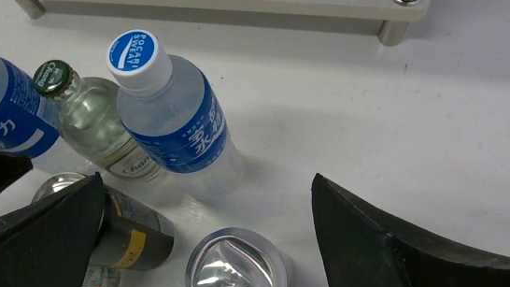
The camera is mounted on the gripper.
**Question:** State the distance between the gripper fingertips and the short can located at (234, 280).
**Answer:** 0.073 m

